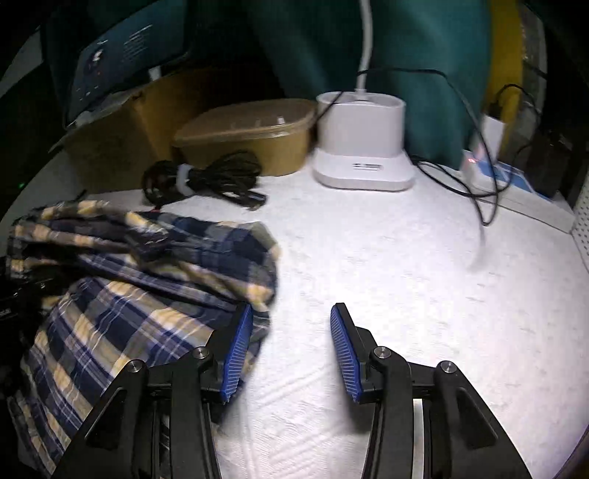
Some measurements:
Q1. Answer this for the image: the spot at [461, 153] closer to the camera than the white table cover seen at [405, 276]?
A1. No.

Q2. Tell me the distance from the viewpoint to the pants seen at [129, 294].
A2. Approx. 4.7 inches.

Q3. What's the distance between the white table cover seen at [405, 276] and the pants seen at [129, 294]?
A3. Approx. 6.7 inches.

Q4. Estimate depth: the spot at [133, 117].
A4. Approx. 6.5 inches.

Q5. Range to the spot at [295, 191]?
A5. Approx. 7.2 inches.

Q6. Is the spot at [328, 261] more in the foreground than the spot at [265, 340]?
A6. No.

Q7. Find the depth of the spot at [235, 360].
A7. Approx. 3.1 inches.

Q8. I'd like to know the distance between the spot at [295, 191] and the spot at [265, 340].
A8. Approx. 4.8 inches.

